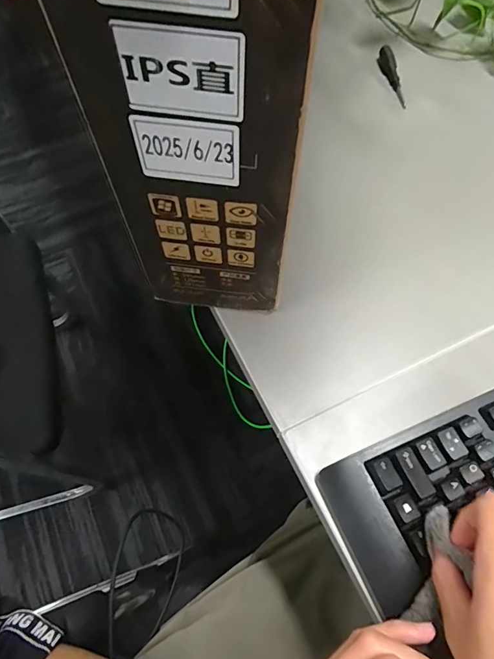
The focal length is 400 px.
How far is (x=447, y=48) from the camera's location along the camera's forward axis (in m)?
0.584

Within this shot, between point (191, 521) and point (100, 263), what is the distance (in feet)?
2.899

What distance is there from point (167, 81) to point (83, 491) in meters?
1.013

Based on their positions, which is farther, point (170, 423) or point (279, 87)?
point (170, 423)

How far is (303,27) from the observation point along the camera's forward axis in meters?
0.171

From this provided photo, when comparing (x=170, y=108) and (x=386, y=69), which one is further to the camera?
(x=386, y=69)

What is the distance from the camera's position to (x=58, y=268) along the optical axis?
1.355 metres

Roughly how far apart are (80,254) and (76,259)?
0.023m

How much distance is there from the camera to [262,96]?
0.200 m

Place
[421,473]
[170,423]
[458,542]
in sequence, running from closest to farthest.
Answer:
[458,542] → [421,473] → [170,423]

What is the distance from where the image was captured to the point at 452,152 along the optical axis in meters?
0.534

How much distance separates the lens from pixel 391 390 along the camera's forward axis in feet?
1.156

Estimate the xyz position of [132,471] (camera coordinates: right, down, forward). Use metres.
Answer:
(-0.305, 0.377, 1.024)

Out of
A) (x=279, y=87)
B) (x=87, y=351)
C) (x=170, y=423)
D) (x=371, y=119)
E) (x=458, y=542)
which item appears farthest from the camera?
(x=87, y=351)

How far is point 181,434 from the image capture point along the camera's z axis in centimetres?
107.2

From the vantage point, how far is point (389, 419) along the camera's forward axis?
343mm

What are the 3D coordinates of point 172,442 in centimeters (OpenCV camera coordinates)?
(-20.5, 31.2, 106.7)

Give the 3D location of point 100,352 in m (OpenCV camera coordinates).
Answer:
(-0.466, 0.076, 1.247)

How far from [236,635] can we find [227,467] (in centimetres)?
61.3

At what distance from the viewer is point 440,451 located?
30.3 cm

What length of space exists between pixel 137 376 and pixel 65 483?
0.352 m

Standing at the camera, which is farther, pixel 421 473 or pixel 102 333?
pixel 102 333

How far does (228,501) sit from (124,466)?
0.290 metres
